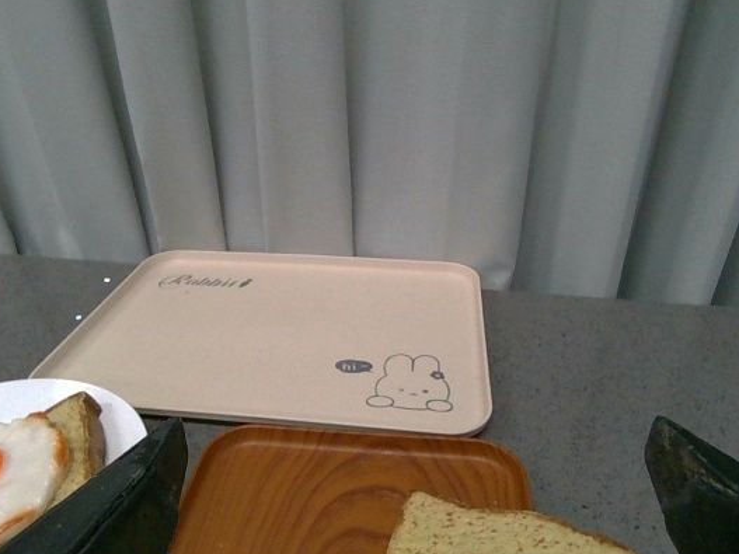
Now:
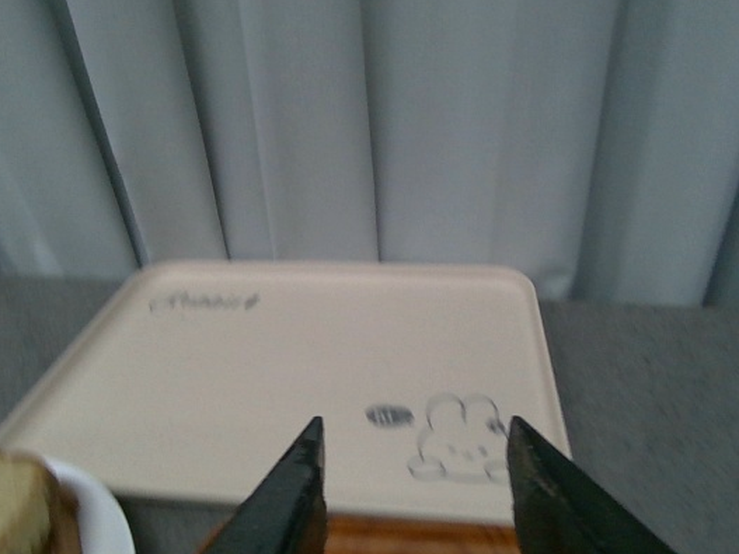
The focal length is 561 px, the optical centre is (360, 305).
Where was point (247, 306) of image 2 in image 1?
[241, 286]
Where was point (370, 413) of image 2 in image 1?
[339, 364]
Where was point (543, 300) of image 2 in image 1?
[486, 289]
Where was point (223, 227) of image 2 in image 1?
[224, 222]
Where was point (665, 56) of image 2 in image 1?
[577, 97]
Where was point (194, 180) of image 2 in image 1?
[203, 179]
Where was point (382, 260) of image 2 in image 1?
[355, 252]
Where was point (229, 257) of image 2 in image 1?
[227, 247]
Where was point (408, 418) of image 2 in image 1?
[369, 368]
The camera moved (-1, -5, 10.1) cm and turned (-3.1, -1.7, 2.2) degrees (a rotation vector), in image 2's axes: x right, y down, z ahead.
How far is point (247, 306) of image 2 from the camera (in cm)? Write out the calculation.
Match in image 1: (241, 286)
Lens distortion: small
With the camera's turn undone = (241, 286) rotated by (3.1, 1.7, -2.2) degrees = (257, 260)
Parallax in y = 260 - 306 = -46 px
Pixels from centre = 260 - 305 = -45 px
Depth = (focal length * move down - pixels from centre * move ahead) / parallax = (561 * (-5) - (-45) * 10.1) / (-46) = (-2805 - (-454.5)) / (-46) = -2350.5 / (-46) = 51.1 cm
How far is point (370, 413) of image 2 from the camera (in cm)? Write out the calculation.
Match in image 1: (339, 364)
Lens distortion: small
With the camera's turn undone = (339, 364) rotated by (3.1, 1.7, -2.2) degrees = (357, 334)
Parallax in y = 334 - 413 = -79 px
Pixels from centre = 334 - 305 = 29 px
Depth = (focal length * move down - pixels from centre * move ahead) / parallax = (561 * (-5) - 29 * 10.1) / (-79) = (-2805 - 292.9) / (-79) = -3097.9 / (-79) = 39.2 cm
